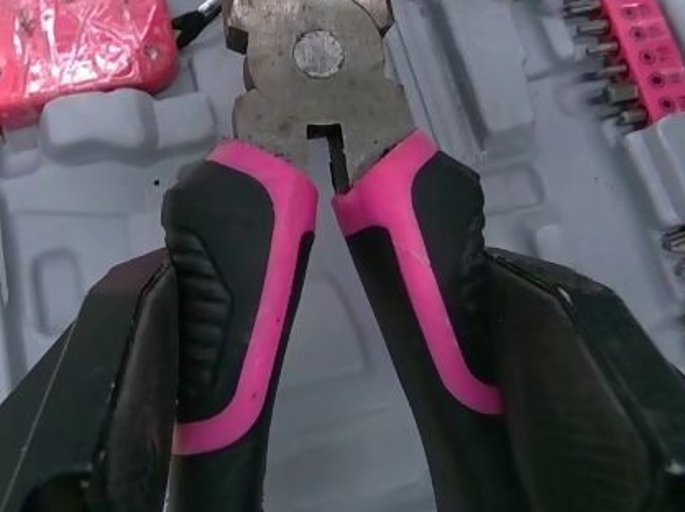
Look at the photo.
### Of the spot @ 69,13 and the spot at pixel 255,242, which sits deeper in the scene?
spot @ 69,13

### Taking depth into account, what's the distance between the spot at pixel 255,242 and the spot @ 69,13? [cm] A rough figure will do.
13

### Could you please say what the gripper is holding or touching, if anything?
The gripper's fingers are against the pink and black handles of a pair of pliers.

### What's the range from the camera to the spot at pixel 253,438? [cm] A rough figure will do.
9

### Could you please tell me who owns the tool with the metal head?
The photo can't show that.

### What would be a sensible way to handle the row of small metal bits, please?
Keep them in their holder.

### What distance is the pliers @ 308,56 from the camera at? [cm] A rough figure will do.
9

